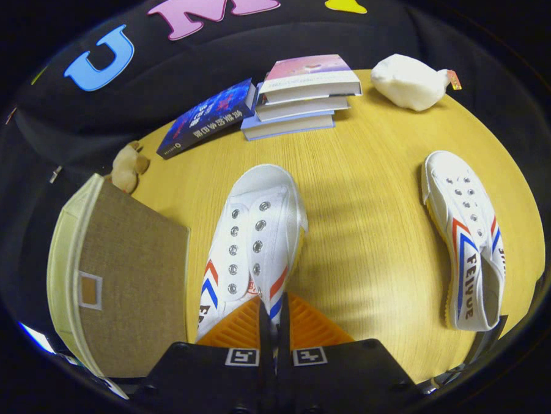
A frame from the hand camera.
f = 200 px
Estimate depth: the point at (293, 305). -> About 117 mm.
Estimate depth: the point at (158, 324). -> About 175 mm.
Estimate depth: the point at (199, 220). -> About 303 mm.
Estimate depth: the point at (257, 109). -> About 305 mm.
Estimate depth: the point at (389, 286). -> About 169 mm.
